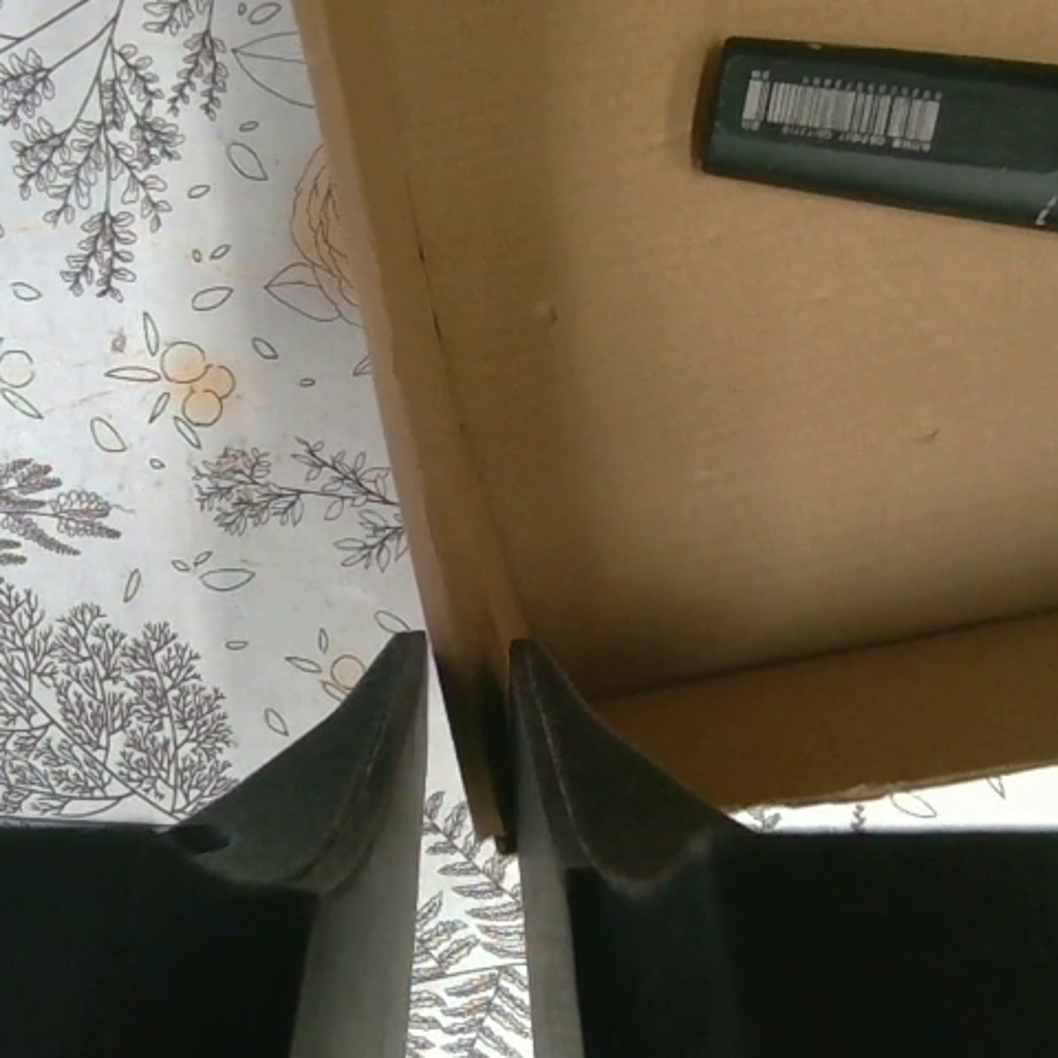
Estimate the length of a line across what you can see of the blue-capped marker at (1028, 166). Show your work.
True span ≈ 2.6 cm
Edge pixels: (1023, 226), (1038, 66)
Span in pixels = sqrt((1038 - 1023)^2 + (226 - 66)^2) = 161 px
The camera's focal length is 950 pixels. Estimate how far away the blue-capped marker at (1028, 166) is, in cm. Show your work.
Distance from the camera = focal length * true span / span in pixels = 950 * 2.6 / 161 = 15.3 cm
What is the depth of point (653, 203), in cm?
17.8
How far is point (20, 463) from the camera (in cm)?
19.9
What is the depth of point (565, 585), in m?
0.19
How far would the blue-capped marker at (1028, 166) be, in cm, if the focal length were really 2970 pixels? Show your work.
Distance from the camera = focal length * true span / span in pixels = 2970 * 2.6 / 161 = 48.0 cm
